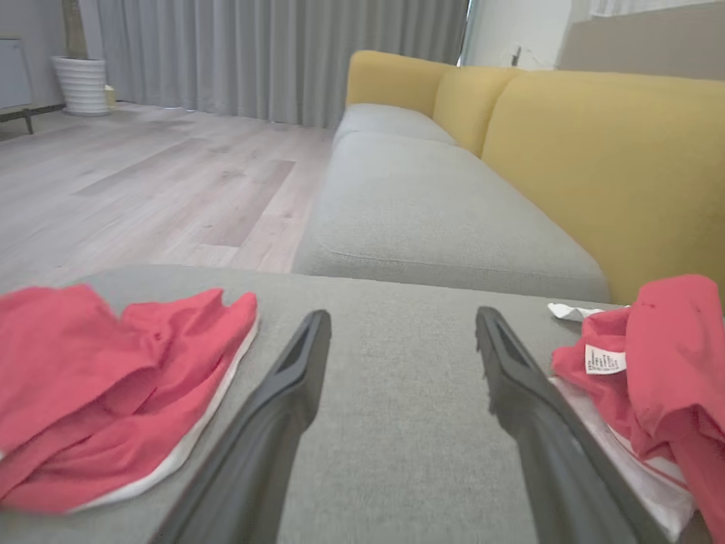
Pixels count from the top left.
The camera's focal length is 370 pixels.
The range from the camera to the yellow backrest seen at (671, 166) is 22.3 inches.
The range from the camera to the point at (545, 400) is 2.7 inches.
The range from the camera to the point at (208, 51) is 130.6 inches.
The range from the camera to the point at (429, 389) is 11.0 inches.
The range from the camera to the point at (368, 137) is 54.0 inches.
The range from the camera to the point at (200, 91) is 136.7 inches.
